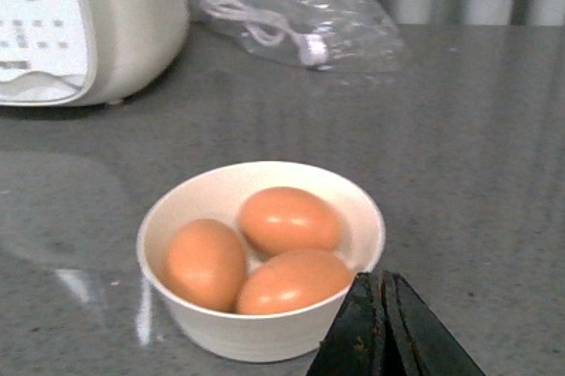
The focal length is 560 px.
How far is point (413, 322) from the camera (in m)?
0.08
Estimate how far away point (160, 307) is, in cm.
29.3
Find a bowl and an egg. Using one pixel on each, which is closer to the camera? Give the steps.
Bowl: pixel (215, 194), depth ≈ 31.6 cm
Egg: pixel (297, 279), depth ≈ 25.1 cm
Compare the depths: 25.1 < 31.6
Closer: egg
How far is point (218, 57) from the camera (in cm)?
59.8
